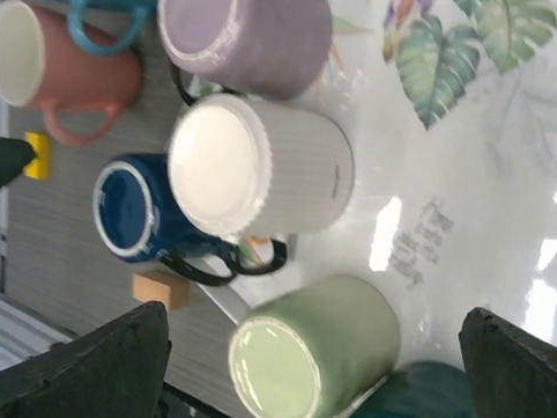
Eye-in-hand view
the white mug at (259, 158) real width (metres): 0.080
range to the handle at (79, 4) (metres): 0.378
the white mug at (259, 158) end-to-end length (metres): 0.122
